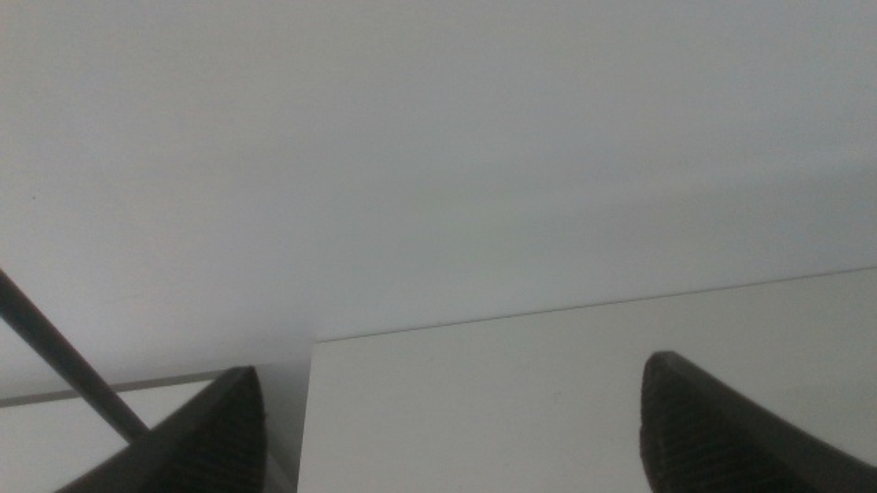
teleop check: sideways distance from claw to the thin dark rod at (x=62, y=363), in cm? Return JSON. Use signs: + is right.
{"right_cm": -28}

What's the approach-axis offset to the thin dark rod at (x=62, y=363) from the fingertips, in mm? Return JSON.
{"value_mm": 300}

